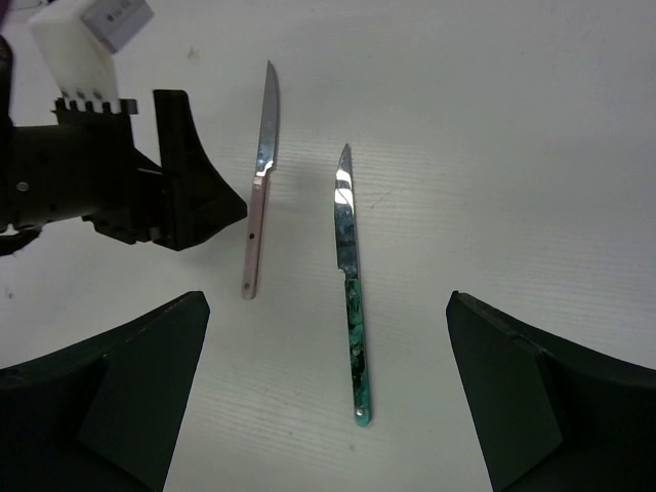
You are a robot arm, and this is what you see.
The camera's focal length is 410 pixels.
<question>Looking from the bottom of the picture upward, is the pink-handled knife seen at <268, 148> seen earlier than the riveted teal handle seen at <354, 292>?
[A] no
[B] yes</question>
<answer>[A] no</answer>
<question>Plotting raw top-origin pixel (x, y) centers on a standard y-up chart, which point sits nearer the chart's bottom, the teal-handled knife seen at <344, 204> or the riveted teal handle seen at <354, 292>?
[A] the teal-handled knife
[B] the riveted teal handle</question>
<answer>[A] the teal-handled knife</answer>
